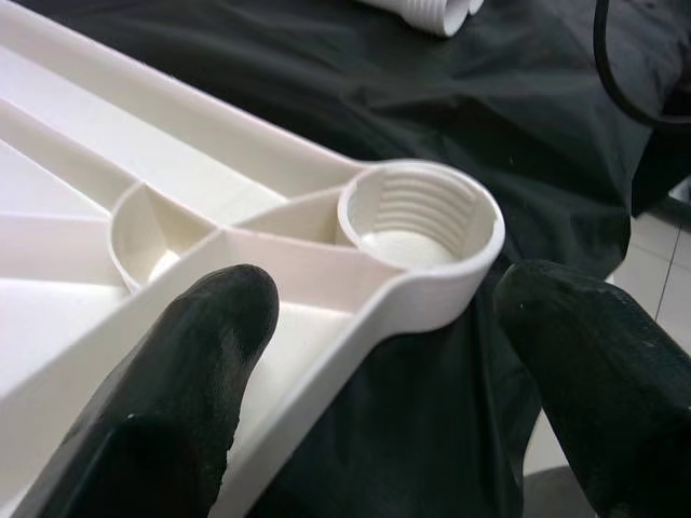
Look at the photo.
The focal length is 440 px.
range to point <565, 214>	8 in
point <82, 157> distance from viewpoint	7 in
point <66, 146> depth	7 in
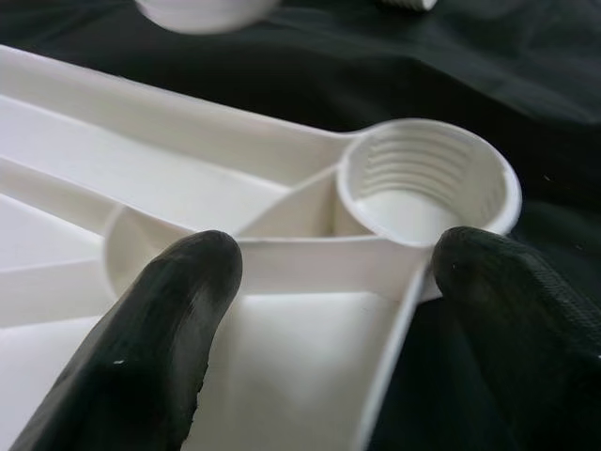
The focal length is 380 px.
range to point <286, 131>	6 in
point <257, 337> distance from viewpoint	5 in
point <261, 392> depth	5 in
